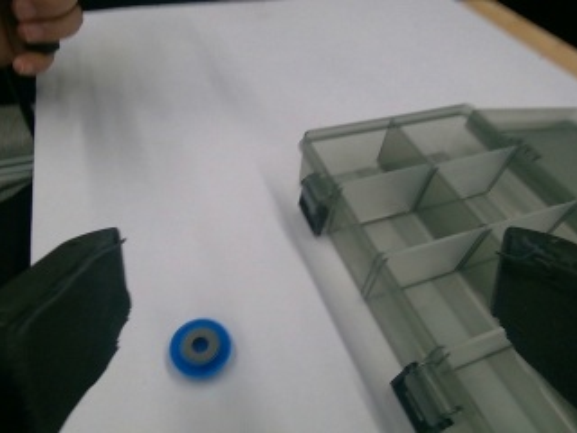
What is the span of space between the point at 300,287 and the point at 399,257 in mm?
59

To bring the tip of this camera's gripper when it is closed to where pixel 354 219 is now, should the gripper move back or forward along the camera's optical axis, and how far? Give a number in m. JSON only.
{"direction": "forward", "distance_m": 0.089}

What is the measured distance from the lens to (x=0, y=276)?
0.29 m

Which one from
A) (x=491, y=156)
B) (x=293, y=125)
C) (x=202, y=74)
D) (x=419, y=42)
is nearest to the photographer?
(x=491, y=156)

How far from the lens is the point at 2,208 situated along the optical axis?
348 millimetres

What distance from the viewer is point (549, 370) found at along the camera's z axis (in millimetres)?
77

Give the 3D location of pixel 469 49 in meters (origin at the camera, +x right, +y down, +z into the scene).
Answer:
(0.199, -0.183, 0.436)

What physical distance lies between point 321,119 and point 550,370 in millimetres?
272

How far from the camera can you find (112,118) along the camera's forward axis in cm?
30.0

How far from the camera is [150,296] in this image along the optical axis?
0.679 ft

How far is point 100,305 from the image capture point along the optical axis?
0.07 meters

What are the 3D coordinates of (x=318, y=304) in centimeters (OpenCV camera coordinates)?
(1.6, 4.8, 21.5)

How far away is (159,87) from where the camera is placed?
33.3 cm

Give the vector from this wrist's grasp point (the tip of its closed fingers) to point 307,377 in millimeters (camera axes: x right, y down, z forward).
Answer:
(5, 71, 75)

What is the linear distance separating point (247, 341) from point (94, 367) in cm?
13.0

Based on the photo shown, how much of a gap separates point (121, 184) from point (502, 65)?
39.6 cm

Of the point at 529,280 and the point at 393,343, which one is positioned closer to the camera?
the point at 529,280

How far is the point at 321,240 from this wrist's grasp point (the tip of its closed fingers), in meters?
0.13

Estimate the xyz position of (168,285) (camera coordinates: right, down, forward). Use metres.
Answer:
(-0.066, 0.038, 0.212)

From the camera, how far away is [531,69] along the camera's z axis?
0.42 metres

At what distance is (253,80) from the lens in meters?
0.35

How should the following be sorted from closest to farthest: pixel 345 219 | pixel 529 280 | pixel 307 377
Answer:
pixel 529 280 → pixel 307 377 → pixel 345 219

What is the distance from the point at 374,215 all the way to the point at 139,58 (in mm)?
266

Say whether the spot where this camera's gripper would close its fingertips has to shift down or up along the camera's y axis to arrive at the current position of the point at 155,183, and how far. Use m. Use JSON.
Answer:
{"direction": "up", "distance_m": 0.029}

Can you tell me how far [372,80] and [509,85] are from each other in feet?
0.46

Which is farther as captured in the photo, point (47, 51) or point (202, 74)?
point (202, 74)

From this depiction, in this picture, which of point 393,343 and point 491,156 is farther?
point 491,156
